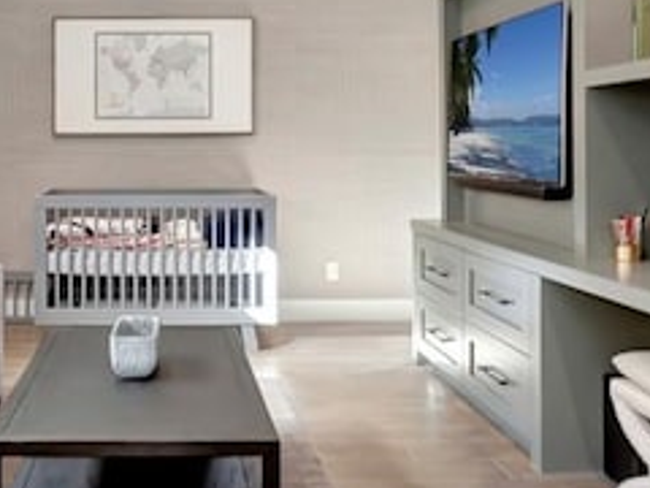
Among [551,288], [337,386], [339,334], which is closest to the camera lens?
[551,288]

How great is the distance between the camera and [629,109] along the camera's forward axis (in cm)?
338

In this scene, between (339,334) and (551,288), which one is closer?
(551,288)

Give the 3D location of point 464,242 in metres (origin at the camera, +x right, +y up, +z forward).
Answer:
(0.58, 0.01, 3.93)

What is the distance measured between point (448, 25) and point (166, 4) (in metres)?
1.95

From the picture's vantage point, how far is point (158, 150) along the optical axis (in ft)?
18.8

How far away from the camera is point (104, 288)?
4.99 meters

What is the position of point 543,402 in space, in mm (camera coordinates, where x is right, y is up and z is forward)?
(729, -544, 3199)

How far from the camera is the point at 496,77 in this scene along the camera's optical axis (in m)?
4.16

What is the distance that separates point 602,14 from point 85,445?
239cm

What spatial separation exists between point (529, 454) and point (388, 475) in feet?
1.85

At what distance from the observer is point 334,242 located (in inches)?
235

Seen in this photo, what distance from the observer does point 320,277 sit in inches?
235

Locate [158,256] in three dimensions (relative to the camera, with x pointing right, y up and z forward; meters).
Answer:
(-0.97, -0.07, 5.00)

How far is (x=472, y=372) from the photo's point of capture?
12.7ft

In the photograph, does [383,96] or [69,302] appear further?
[383,96]

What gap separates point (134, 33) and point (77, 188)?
3.56 feet

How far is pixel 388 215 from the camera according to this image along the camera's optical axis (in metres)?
6.04

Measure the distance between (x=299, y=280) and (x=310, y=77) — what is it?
1356mm

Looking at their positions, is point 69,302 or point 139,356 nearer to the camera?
point 139,356

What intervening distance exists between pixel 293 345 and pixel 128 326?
2.65 meters

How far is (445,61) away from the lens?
4855 mm

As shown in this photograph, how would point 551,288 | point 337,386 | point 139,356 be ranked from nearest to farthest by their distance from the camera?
point 139,356, point 551,288, point 337,386
